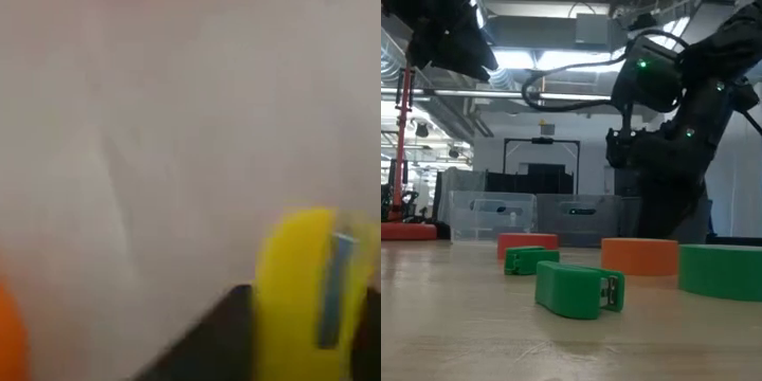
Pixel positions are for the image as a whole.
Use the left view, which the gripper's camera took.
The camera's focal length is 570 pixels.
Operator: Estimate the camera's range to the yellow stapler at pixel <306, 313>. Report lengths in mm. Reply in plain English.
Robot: The estimated depth of the yellow stapler at pixel <306, 313> from the camera is 95 millimeters.
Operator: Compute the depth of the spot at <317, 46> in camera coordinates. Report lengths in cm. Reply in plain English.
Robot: The spot at <317, 46> has a depth from the camera of 11.4 centimeters.
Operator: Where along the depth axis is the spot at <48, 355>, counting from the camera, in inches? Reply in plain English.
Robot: From where the picture was taken, the spot at <48, 355> is about 4.8 inches away.
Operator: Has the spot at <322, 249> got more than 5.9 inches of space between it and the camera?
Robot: No
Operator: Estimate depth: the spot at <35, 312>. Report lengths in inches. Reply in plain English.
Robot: From the viewpoint of this photo, the spot at <35, 312> is 4.9 inches away.
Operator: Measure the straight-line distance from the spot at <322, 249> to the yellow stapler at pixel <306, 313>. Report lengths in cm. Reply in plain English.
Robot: Going straight from the spot at <322, 249> to the yellow stapler at pixel <306, 313> covers 1.1 centimeters.
